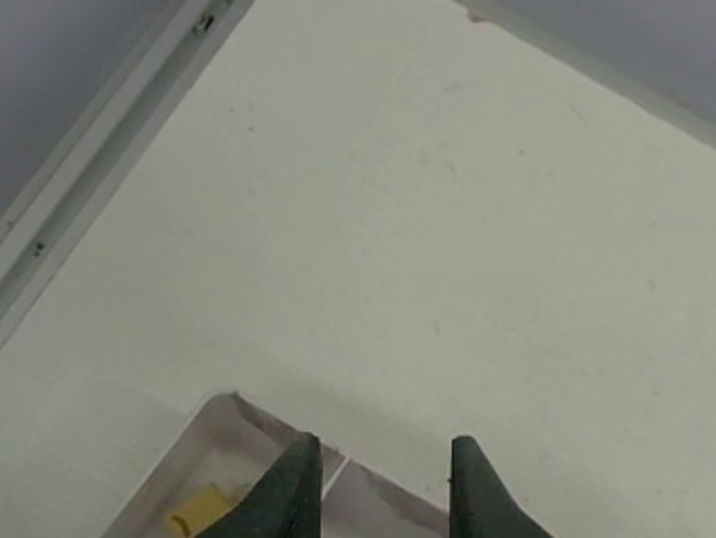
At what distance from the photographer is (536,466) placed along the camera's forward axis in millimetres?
353

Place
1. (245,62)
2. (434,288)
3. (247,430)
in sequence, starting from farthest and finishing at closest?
(245,62), (434,288), (247,430)

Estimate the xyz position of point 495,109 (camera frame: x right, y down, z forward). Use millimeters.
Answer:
(65, -74, 417)

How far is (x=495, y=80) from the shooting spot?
16.69 inches

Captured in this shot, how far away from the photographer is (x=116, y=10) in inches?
16.65

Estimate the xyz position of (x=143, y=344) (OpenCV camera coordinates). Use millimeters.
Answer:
(-84, 30, 354)

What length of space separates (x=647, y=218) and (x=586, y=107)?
2.45 inches

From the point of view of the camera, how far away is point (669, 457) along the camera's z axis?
36.1cm

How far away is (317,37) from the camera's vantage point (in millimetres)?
420

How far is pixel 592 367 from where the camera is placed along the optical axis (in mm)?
373

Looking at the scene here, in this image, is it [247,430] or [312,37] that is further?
[312,37]

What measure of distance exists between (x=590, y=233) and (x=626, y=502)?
122 mm

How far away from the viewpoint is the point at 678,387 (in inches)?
14.71

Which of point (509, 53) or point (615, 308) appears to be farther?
point (509, 53)

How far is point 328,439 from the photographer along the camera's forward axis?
0.348 metres

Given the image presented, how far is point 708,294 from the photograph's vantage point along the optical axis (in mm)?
393

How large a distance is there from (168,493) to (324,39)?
0.222 m

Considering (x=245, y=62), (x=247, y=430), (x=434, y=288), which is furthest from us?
(x=245, y=62)

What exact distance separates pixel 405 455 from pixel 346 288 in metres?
0.075

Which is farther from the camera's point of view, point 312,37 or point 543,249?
point 312,37

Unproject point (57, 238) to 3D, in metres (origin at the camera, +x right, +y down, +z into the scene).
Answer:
(-0.125, -0.012, 0.383)

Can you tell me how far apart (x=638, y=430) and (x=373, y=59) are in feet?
0.677
